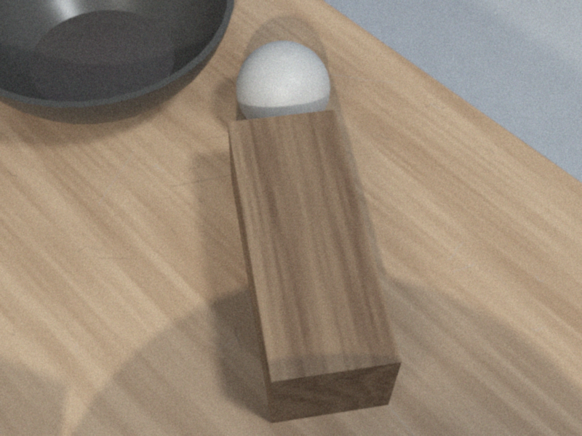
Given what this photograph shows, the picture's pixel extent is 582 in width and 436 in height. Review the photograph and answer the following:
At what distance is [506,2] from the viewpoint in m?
1.518

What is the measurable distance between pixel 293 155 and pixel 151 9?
0.132 meters

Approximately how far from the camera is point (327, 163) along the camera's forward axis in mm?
311

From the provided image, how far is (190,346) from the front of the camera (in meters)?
0.309

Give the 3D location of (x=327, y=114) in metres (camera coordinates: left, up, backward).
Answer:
(-0.014, 0.040, -0.325)

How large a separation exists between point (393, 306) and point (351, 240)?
0.137 feet

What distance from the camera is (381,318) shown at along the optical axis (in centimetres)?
27.6

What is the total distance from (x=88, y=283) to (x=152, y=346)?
3.8cm

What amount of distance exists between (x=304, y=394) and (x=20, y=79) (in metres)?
0.196

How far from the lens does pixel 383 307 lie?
10.96 inches

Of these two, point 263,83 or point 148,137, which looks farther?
point 148,137

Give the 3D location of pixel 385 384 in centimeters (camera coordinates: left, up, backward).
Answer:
(-3.2, -5.6, -28.1)

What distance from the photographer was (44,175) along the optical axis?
0.351 metres

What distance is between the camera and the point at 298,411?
0.946 feet

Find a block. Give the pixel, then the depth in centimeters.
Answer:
[310,268], 28.6 centimeters

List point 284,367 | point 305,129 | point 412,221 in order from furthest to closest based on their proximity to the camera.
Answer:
point 412,221
point 305,129
point 284,367

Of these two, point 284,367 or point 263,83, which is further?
point 263,83

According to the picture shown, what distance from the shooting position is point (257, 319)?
29.2cm
